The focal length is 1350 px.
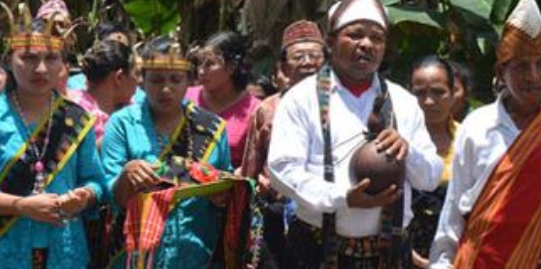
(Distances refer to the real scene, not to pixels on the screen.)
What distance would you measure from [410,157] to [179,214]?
1.20m

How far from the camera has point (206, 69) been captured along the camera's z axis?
24.4 ft

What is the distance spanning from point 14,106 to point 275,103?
1389 mm

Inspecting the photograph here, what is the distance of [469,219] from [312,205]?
625 mm

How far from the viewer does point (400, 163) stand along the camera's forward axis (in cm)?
534

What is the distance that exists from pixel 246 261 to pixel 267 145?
61 cm

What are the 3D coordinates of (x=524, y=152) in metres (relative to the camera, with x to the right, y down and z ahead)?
(0.98, 0.07, 5.20)

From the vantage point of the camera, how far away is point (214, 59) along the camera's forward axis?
7384 millimetres

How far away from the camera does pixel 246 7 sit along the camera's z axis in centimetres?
920

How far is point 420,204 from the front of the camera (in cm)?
651

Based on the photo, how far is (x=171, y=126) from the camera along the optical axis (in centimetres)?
629

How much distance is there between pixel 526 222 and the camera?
5.17 metres

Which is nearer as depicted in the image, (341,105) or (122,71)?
(341,105)

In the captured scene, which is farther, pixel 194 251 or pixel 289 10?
pixel 289 10

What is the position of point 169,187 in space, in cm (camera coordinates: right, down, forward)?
(-46, 24, 610)

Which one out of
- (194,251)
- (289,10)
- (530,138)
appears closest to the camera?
(530,138)

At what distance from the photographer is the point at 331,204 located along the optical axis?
17.6ft

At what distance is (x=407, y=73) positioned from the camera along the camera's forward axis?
9542mm

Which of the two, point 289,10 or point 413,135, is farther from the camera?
point 289,10

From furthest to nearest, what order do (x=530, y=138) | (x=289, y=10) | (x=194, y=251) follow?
1. (x=289, y=10)
2. (x=194, y=251)
3. (x=530, y=138)

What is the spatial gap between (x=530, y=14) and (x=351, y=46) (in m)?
0.80

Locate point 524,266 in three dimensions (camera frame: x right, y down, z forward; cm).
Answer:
(97, 50, 515)

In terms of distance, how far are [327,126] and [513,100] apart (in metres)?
0.78
